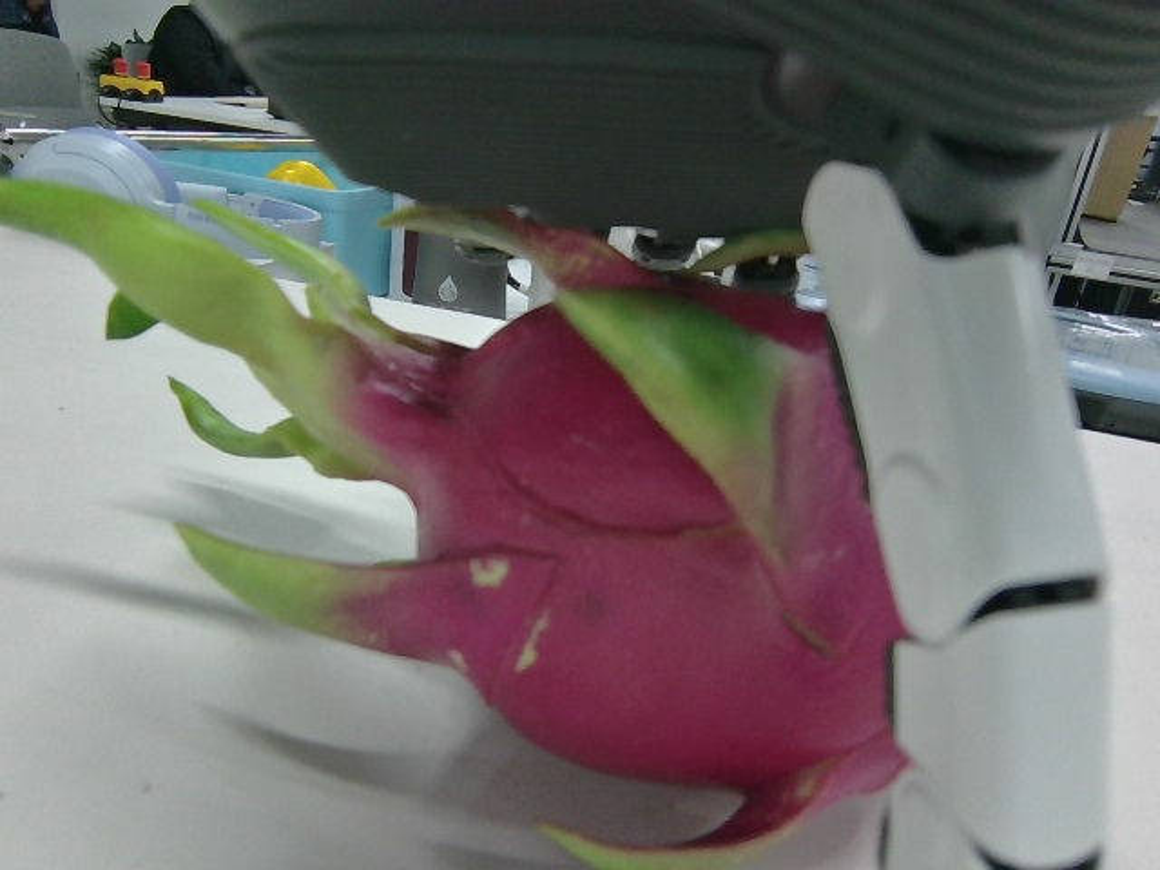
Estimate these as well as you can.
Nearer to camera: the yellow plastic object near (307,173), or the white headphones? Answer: white headphones
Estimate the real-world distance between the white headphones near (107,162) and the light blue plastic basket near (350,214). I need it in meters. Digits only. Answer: 0.203
